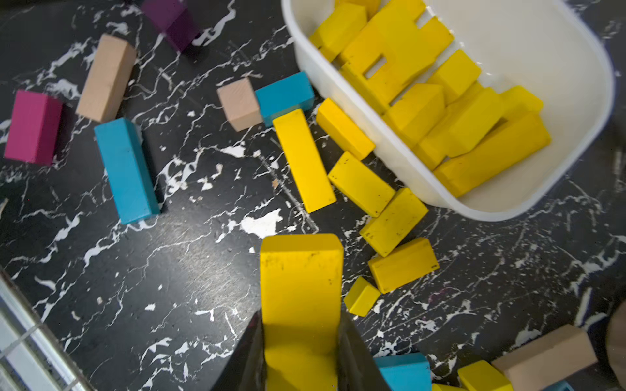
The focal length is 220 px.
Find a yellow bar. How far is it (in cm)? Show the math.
Location: (301, 259)
Edges: (262, 312), (340, 312)
Size in the image = 340 - 262 = 78 px
Actual size ≈ 2.5 cm
Depth = focal length × actual size / size in the image = 220 × 2.5 / 78 = 7.1 cm
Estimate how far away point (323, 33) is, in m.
0.20
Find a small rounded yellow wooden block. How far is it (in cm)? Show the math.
Location: (362, 297)
Edges: (349, 290), (373, 306)
Size in the image = √((373 - 349)² + (306 - 290)²) = 29 px
Actual size ≈ 2.7 cm
Depth = focal length × actual size / size in the image = 220 × 2.7 / 29 = 20.5 cm
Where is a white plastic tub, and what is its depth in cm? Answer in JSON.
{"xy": [531, 45], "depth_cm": 18.8}
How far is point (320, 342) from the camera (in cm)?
7.4
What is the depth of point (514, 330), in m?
0.22
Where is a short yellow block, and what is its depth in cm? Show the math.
Location: (355, 180)
Edges: (335, 164), (386, 205)
Size in the image = √((386 - 335)² + (205 - 164)²) = 65 px
Actual size ≈ 6.0 cm
Depth = focal length × actual size / size in the image = 220 × 6.0 / 65 = 20.3 cm
